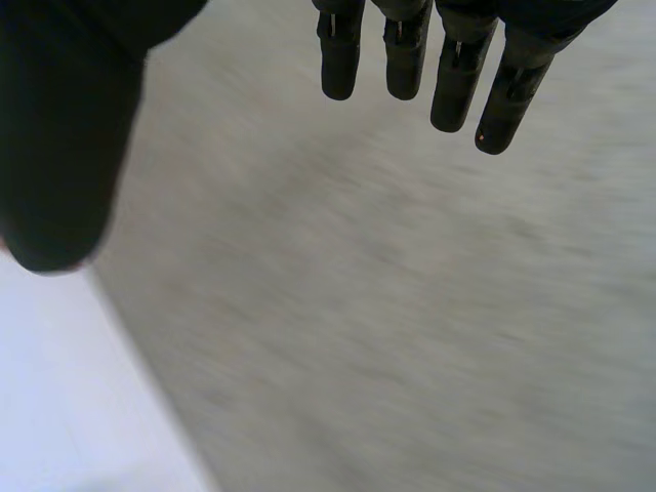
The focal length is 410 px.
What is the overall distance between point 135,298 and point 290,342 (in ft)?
0.86

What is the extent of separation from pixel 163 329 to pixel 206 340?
0.242 feet

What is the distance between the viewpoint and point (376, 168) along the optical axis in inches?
25.08

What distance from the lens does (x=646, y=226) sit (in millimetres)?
554

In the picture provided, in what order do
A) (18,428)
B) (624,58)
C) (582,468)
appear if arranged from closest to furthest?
1. (18,428)
2. (582,468)
3. (624,58)

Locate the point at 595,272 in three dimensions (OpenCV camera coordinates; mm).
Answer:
(372, 41, 550)

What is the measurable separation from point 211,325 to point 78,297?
0.651ft

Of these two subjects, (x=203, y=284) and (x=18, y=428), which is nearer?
(x=18, y=428)

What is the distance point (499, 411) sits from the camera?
523 millimetres

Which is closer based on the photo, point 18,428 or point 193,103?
point 18,428

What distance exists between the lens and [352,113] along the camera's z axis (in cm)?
66.9

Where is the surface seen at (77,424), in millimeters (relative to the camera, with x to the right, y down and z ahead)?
(-259, 191, 420)

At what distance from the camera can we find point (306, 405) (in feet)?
1.84

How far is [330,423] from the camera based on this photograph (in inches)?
21.63

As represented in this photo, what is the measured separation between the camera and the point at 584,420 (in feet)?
1.66

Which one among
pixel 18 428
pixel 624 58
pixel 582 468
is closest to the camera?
pixel 18 428

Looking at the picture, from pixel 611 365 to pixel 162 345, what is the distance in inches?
24.66

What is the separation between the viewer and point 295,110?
0.69 m

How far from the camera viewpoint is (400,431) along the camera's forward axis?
535 millimetres

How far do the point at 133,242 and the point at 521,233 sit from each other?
0.61 metres

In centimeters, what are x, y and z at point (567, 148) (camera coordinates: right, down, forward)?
(36.4, -14.2, 60.1)

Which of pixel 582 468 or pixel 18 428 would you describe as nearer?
pixel 18 428

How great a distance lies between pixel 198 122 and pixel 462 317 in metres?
0.54
